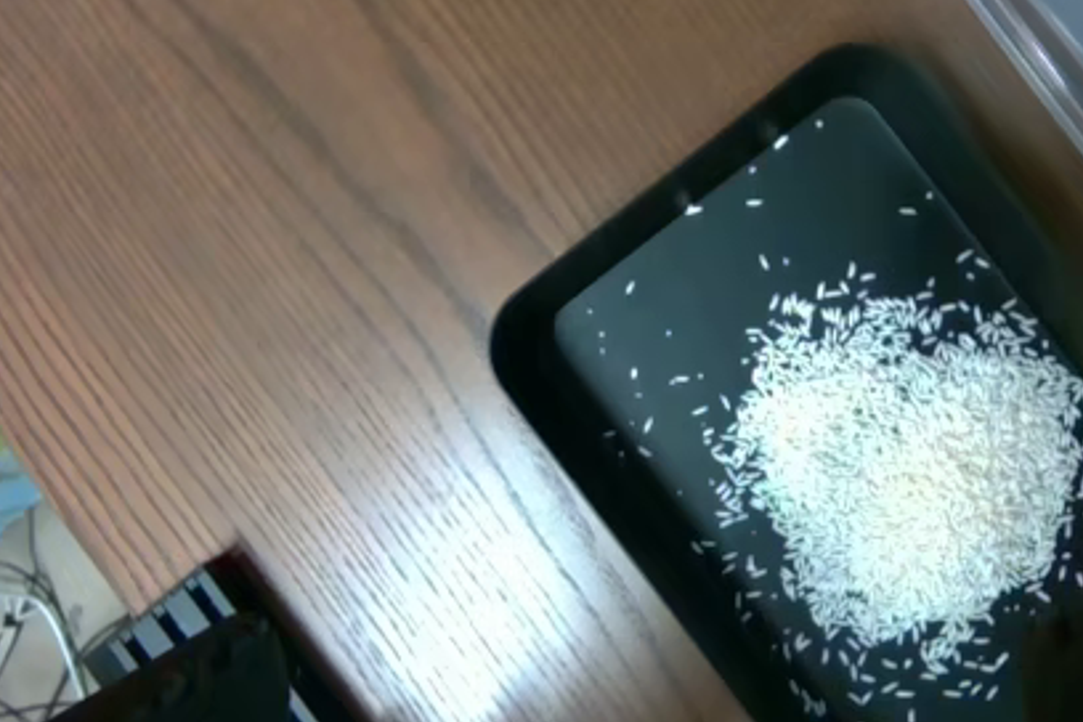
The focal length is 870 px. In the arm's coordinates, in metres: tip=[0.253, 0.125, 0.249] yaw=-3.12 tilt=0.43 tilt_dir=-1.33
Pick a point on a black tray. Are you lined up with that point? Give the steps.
Black tray: pixel (842, 179)
Going straight down, the gripper lands at: (704, 408)
Error right in the image ~ 0.054 m
Error up in the image ~ 0.093 m
Image right, in the arm's axes = (cos(yaw), sin(yaw)) = (cos(-3.12), sin(-3.12)) = (-1.000, -0.022)
Image up, in the arm's axes = (-sin(yaw), cos(yaw)) = (0.022, -1.000)
Move = error right * image right + error up * image up = 0.054 * (-1.000, -0.022) + 0.093 * (0.022, -1.000) = (-0.052, -0.094) m
New position = tip + move = (0.253, 0.125) + (-0.052, -0.094) = (0.201, 0.031) m
Distance to move = sqrt((-0.052)**2 + (-0.094)**2) = 0.107 m
Lined up (within 0.02 m)? 0.107 >= 0.02, so no
